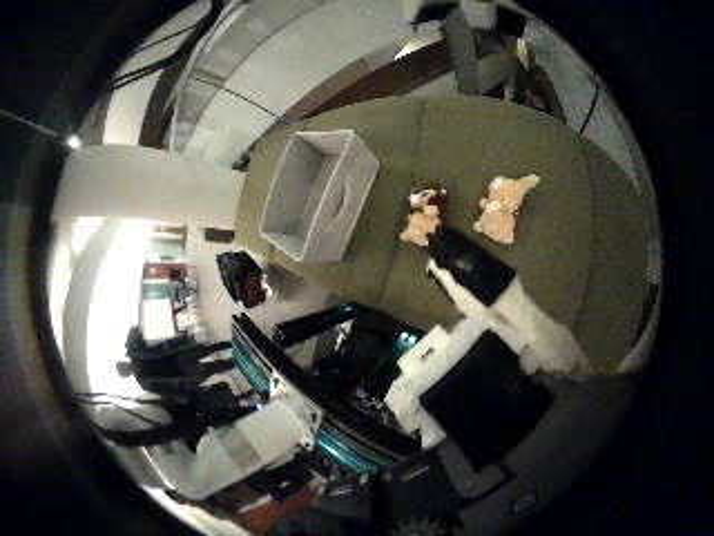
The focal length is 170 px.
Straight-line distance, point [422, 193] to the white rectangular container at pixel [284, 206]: 443 mm.
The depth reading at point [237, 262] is 1207 mm.
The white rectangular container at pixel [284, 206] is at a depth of 544 mm.
